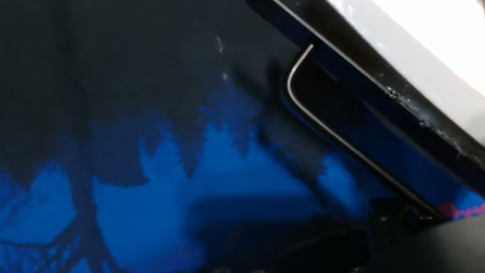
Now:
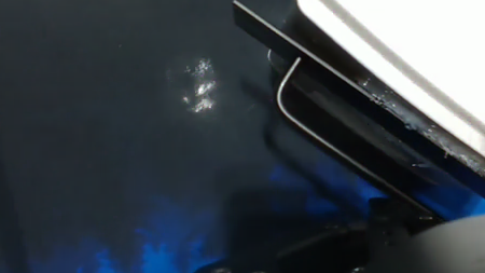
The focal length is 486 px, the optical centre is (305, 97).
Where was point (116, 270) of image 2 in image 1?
[178, 145]
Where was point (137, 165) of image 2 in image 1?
[205, 46]
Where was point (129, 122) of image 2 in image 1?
[201, 2]
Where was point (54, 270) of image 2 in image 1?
[117, 138]
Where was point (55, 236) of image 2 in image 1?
[120, 105]
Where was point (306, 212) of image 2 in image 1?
[364, 112]
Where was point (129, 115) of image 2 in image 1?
out of view
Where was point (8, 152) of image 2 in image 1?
[80, 17]
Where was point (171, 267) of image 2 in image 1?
[231, 149]
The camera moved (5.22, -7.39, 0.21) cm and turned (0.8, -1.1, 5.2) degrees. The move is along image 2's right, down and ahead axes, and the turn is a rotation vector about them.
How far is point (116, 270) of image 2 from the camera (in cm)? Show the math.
Same point in image 1: (178, 145)
Lens distortion: small
Corrected for the turn = (178, 145) rotated by (-0.8, 1.1, -5.2) degrees = (193, 162)
Disparity in y = 162 - 270 = -108 px
Pixels from centre = 162 - 97 = 65 px
Depth = (focal length * move down - pixels from centre * move ahead) / disparity = (486 * (-7.39) - 65 * 0.21) / (-108) = (-3591.54 - 13.65) / (-108) = -3605.19 / (-108) = 33.4 cm
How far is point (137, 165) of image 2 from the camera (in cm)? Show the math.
Same point in image 1: (205, 46)
Lens distortion: small
Corrected for the turn = (205, 46) rotated by (-0.8, 1.1, -5.2) degrees = (211, 62)
Disparity in y = 62 - 165 = -103 px
Pixels from centre = 62 - 97 = -35 px
Depth = (focal length * move down - pixels from centre * move ahead) / disparity = (486 * (-7.39) - (-35) * 0.21) / (-103) = (-3591.54 - (-7.35)) / (-103) = -3584.19 / (-103) = 34.8 cm
